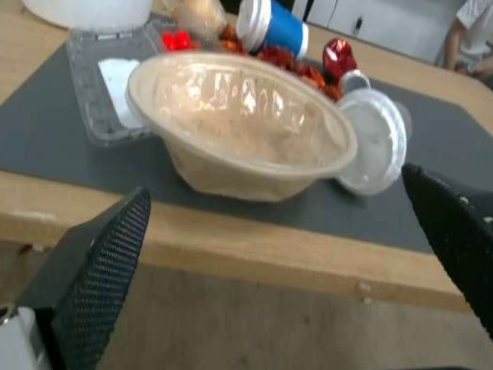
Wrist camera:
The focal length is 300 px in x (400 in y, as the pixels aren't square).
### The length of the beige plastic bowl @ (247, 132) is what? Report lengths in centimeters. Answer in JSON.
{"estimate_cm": 18.4}

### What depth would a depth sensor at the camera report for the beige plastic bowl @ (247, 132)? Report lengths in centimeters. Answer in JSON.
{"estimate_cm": 31.1}

